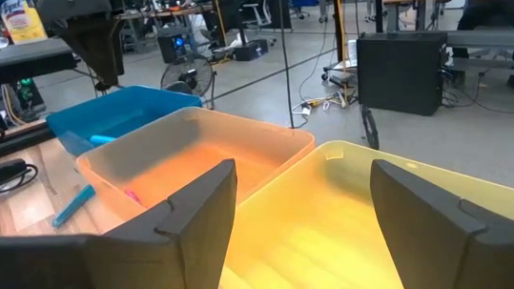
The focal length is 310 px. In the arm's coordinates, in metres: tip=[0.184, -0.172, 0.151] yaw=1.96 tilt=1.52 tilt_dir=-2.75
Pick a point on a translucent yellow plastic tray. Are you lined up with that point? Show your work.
Translucent yellow plastic tray: pixel (308, 243)
Going straight down, the gripper lands: below the picture
Error right in the picture ≈ 0.000 m
Error up in the picture ≈ 0.134 m
Picture right, in the arm's axes = (cos(yaw), sin(yaw)) = (cos(1.96), sin(1.96)) = (-0.379, 0.925)
Picture up, in the arm's axes = (-sin(yaw), cos(yaw)) = (-0.925, -0.379)
Move = error right * picture right + error up * picture up = 0.000 * (-0.379, 0.925) + 0.134 * (-0.925, -0.379) = (-0.124, -0.051) m
New position = tip + move = (0.184, -0.172) + (-0.124, -0.051) = (0.060, -0.223) m
Distance to move = sqrt((-0.124)^2 + (-0.051)^2) = 0.134 m
Lined up (within 0.02 m)? 0.134 >= 0.02, so no
